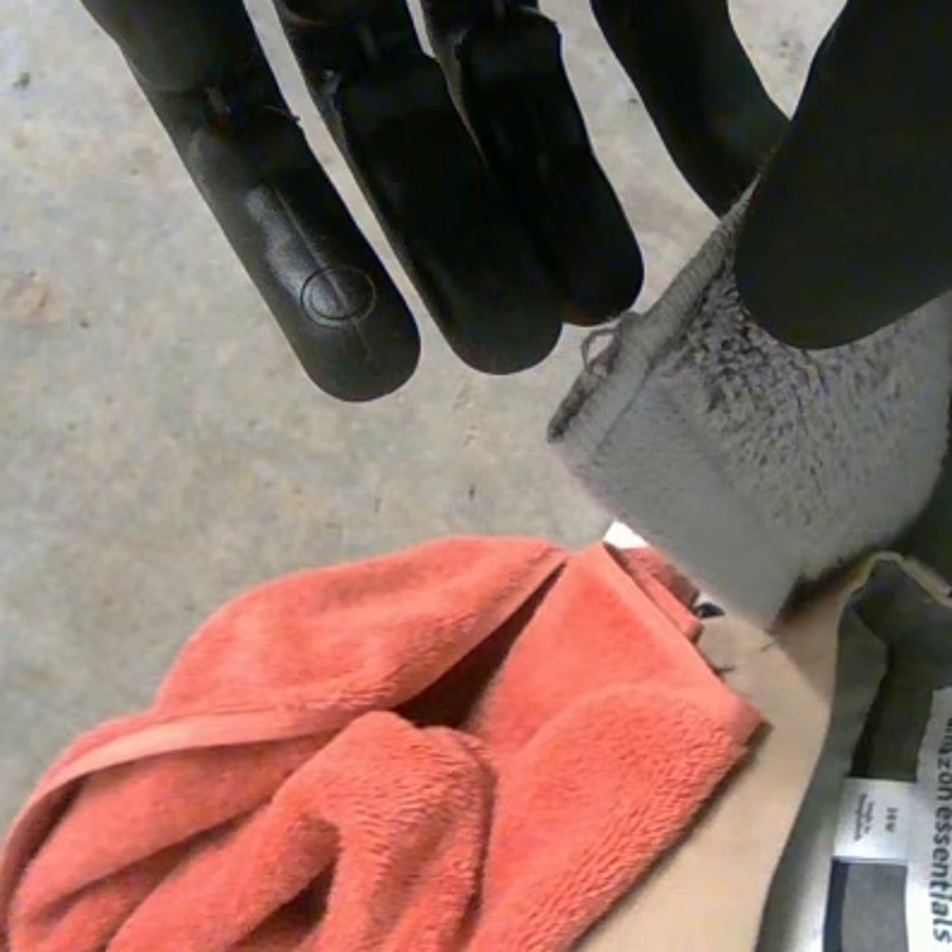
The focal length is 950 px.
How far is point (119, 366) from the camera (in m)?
0.612
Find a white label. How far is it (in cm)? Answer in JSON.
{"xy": [876, 806], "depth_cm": 23.6}
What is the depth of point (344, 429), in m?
0.648
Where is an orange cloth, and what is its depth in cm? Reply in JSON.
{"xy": [438, 746], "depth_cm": 29.0}
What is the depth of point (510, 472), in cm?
67.7
